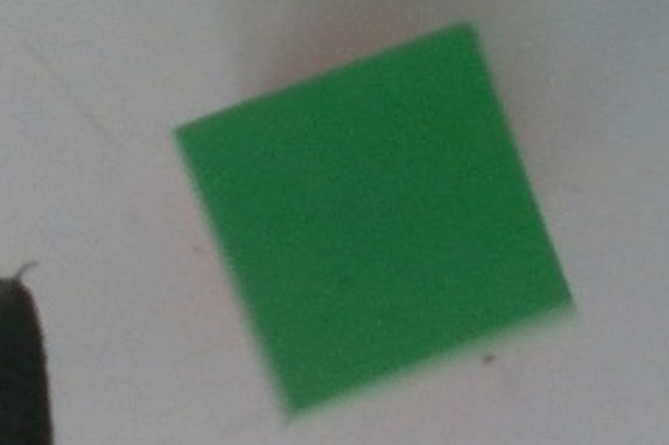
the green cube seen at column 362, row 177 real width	4.9 cm
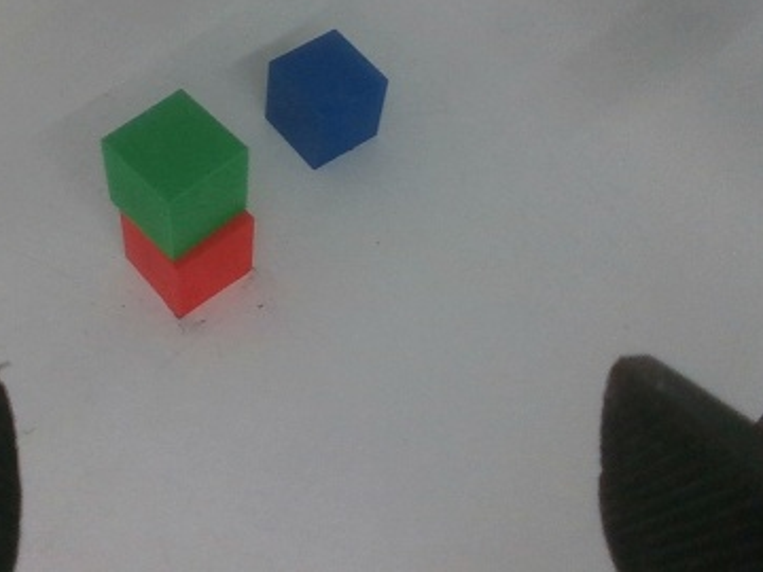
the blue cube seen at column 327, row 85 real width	6.8 cm
